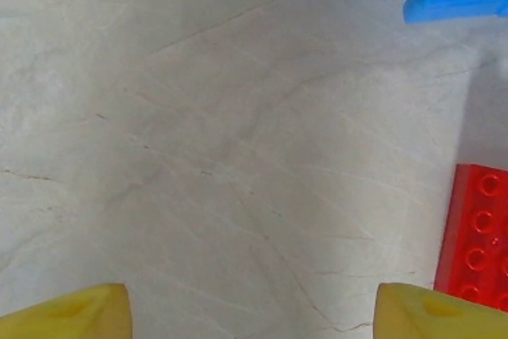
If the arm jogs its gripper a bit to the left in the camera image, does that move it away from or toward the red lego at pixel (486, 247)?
Away from
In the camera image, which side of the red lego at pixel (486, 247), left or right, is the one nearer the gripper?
Left
